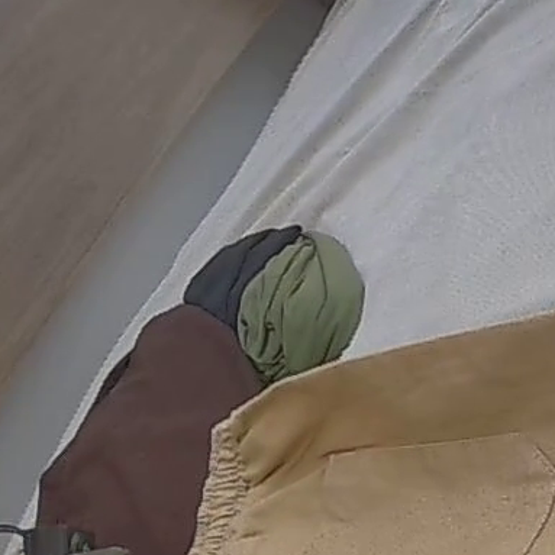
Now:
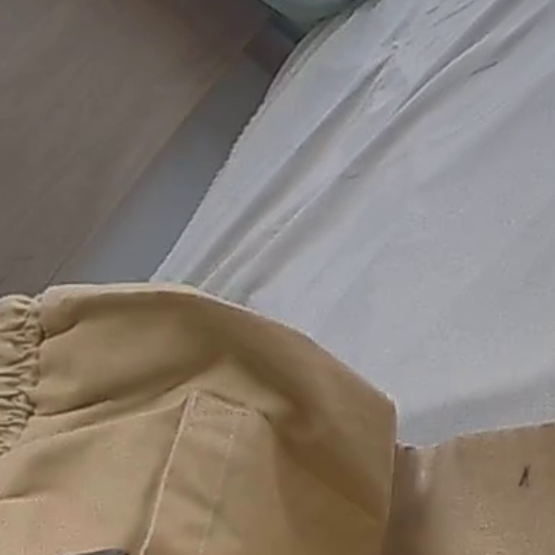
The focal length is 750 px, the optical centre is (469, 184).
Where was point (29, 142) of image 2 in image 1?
[87, 76]
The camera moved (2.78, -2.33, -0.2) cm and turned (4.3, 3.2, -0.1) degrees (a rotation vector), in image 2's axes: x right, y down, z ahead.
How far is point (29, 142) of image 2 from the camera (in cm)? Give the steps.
Match in image 1: (87, 76)
Lens distortion: too large to triangulate
Depth: about 104.6 cm
